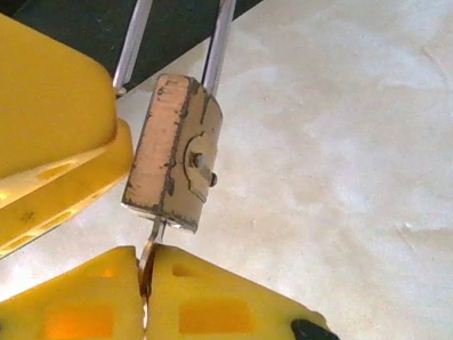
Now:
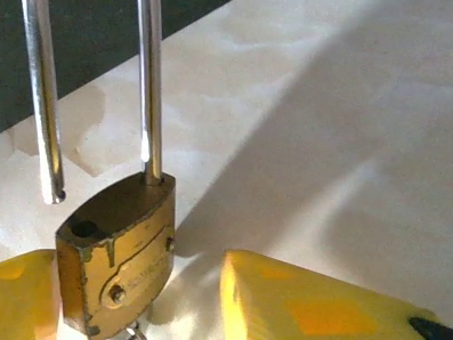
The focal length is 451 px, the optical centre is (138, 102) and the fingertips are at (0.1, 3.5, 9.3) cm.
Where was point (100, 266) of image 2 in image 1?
[196, 113]
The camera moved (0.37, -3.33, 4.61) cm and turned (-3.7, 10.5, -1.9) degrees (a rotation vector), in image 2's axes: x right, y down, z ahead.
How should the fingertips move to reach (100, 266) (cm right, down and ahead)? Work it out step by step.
Same point in image 1: (196, 113)
Lens distortion: small
With the camera's turn undone = (196, 113) rotated by (3.7, -10.5, 1.9) degrees = (113, 84)
Disparity in y = 84 - 266 = -182 px
Pixels from centre = 84 - 102 = -18 px
Depth = (focal length * move down - pixels from centre * move ahead) / disparity = (451 * (-3.33) - (-18) * 4.61) / (-182) = (-1501.83 - (-82.98)) / (-182) = -1418.85 / (-182) = 7.8 cm
Right of the camera = (x - centre x) * depth / focal length = (100 - 138) * 7.8 / 451 = -0.7 cm
Down from the camera = (y - centre y) * depth / focal length = (266 - 102) * 7.8 / 451 = 2.8 cm
Offset = (right, down, depth) - fingertips = (-0.7, 2.8, 7.8) - (0.1, 3.5, 9.3) = (-0.8, -0.7, -1.5) cm
Between the fingers? maybe
